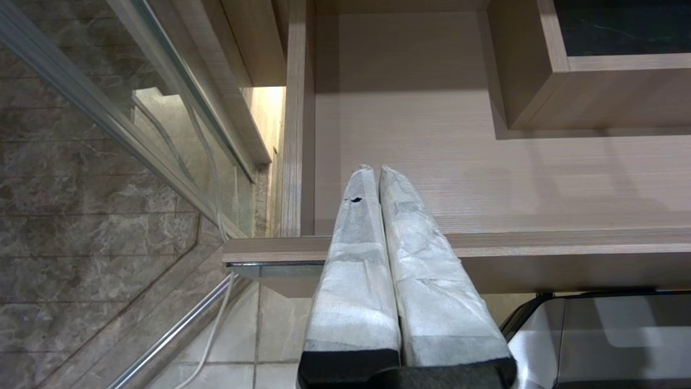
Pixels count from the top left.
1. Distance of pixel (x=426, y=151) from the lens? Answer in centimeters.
47.3 cm
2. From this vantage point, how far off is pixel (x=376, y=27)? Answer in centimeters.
53.4 cm
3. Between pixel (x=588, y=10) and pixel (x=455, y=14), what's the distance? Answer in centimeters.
17.4 cm
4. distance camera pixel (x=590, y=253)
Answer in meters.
0.257 m
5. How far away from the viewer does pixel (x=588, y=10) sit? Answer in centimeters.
40.9 cm
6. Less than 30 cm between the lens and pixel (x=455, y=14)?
no
